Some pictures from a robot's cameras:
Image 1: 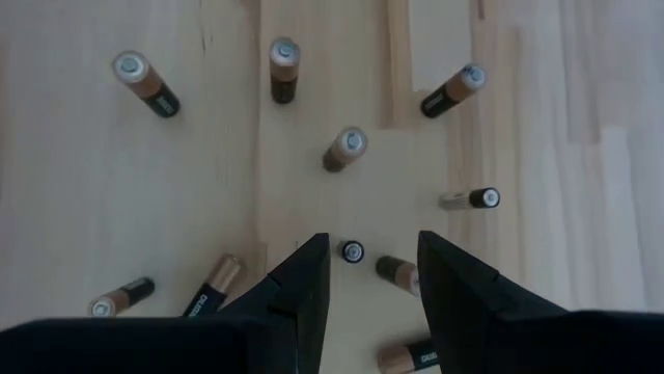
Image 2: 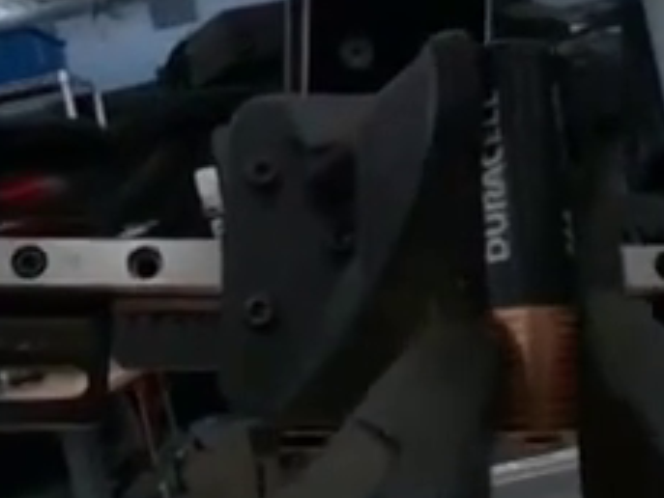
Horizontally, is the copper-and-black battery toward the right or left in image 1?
left
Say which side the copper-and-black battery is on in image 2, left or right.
right
